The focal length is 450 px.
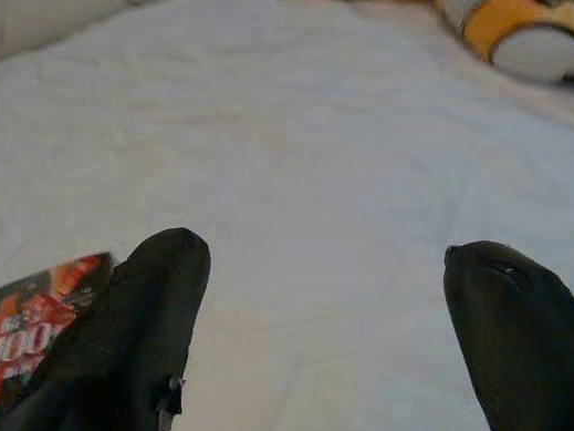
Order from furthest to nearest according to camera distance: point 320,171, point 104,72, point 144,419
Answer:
point 104,72
point 320,171
point 144,419

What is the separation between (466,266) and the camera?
3.66 inches

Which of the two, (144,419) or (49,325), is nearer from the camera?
(144,419)

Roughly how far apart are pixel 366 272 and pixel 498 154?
16.7cm

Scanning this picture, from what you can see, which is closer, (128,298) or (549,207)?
(128,298)

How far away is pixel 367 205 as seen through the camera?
1.225 ft

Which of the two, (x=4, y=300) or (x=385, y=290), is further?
(x=4, y=300)

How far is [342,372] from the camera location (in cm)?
27.1

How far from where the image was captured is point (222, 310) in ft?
1.060

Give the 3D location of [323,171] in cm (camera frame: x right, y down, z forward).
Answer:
(3.4, -4.1, 42.2)

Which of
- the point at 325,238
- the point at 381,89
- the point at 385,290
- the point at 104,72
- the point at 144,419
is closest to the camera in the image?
the point at 144,419

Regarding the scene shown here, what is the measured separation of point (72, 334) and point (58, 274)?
34.9 cm

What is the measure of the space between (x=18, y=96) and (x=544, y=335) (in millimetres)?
914

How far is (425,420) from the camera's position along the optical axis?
243 millimetres

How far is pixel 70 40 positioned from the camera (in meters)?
0.949

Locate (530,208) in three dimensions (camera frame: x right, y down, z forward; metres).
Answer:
(0.180, -0.005, 0.333)

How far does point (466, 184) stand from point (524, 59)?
6.33 inches

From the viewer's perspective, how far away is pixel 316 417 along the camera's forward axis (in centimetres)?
25.5

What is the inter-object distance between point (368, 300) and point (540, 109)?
26.7 cm

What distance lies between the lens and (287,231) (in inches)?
14.66

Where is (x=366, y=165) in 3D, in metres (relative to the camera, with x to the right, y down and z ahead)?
(0.072, -0.045, 0.413)

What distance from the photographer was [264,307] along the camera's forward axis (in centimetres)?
31.7

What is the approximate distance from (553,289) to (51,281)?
0.381 metres
